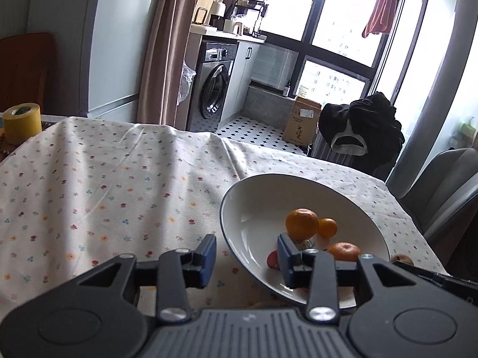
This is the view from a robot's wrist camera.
The breadth of the yellow fruit @ (301, 222) is about 0.038 metres.
From where the picture was taken, the flowered cloth is about 0.271 metres away.
The vector from the bowl @ (255, 206) to the yellow fruit @ (301, 222) has a length of 0.060 metres.
